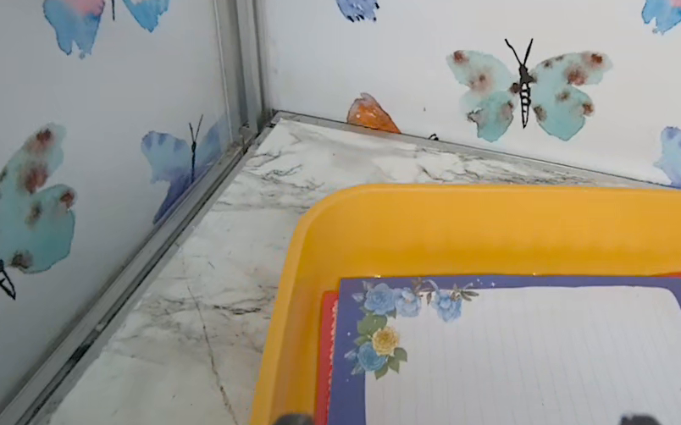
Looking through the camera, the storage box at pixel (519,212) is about 396 mm away.
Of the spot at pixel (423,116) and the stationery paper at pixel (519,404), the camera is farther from the spot at pixel (423,116).
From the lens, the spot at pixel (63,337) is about 462 mm away.
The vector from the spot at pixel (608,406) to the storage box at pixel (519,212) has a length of 127 mm.
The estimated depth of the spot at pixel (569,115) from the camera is 505 mm.
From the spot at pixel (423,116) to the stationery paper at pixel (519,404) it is 293 mm.
